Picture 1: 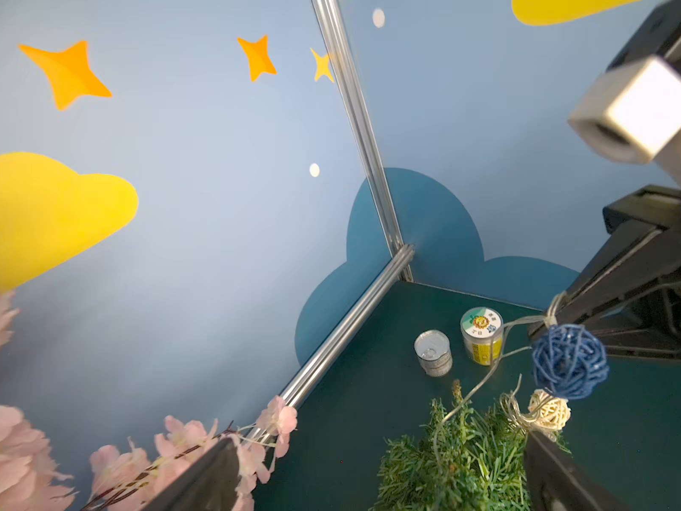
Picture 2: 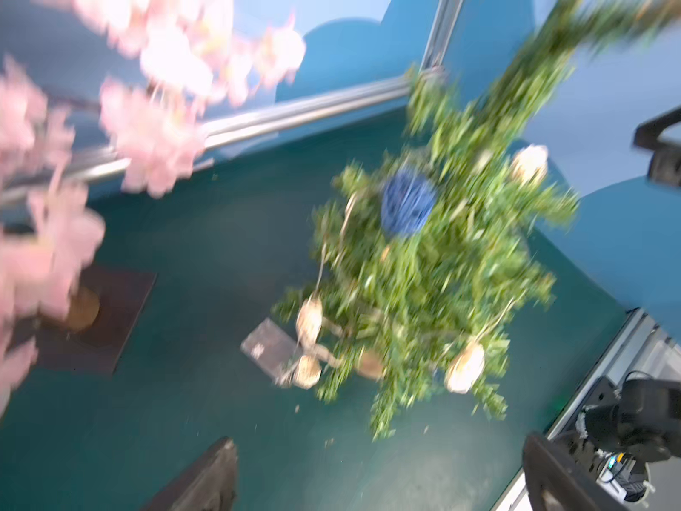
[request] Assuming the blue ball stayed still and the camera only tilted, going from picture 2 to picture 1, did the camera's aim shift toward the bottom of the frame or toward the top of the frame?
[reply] Toward the top of the frame
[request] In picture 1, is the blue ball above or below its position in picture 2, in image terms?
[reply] Below
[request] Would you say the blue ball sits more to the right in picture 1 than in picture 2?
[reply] Yes
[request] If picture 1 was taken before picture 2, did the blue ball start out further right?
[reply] Yes
